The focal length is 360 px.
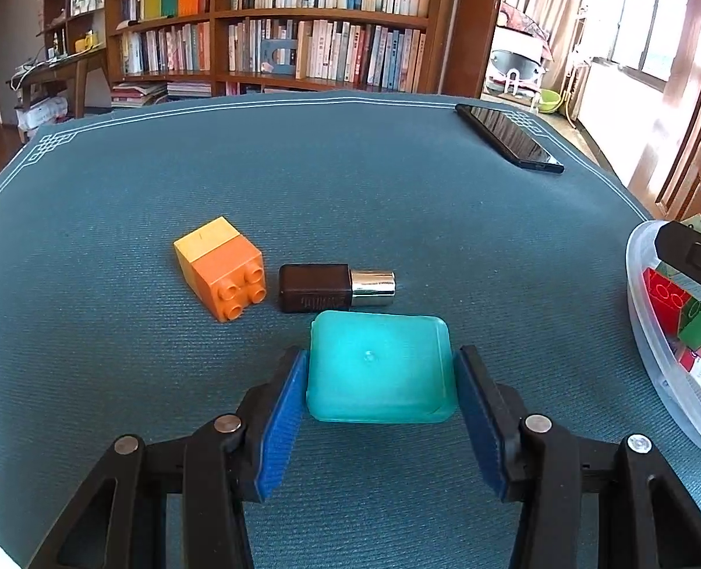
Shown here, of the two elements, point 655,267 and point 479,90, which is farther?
point 479,90

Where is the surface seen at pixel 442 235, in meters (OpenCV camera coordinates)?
(0.062, -0.033, 0.234)

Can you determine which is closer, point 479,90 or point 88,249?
point 88,249

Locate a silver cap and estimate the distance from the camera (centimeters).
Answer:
(373, 287), 17.9 centimeters

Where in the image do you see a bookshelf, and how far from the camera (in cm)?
(280, 15), 93.5 cm

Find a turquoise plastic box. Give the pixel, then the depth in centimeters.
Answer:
(381, 368), 11.2 centimeters

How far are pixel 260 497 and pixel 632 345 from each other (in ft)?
0.750

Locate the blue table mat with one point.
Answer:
(211, 166)

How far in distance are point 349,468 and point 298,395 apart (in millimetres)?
51

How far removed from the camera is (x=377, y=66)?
96.1cm

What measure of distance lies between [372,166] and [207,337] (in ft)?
0.656

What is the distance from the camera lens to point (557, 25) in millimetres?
2987

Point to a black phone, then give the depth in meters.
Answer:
[509, 137], 0.362 meters

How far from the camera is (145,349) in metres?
0.158

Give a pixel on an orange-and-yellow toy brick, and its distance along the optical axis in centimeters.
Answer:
(219,268), 15.9 centimeters

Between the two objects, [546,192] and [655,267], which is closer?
[655,267]

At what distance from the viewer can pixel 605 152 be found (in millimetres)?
2501

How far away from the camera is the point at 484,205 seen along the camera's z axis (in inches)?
10.43

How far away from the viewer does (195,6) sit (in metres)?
1.007

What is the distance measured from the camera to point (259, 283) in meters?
0.180

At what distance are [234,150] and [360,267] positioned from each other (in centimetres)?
18.3

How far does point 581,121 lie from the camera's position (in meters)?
3.223

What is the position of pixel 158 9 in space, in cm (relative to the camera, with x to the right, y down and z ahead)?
(-88.7, -118.4, 105.6)
